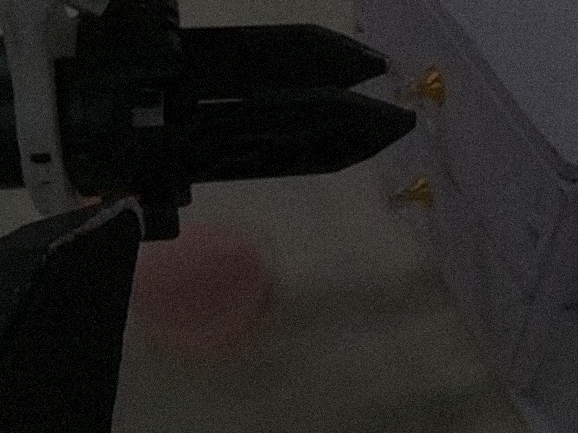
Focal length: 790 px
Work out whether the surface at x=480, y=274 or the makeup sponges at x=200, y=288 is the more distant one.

The makeup sponges at x=200, y=288.

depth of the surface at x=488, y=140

24.4 cm.

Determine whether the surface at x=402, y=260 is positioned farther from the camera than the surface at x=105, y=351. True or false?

True.

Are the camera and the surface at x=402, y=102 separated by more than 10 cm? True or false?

True.

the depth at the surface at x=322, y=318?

32.2 cm.

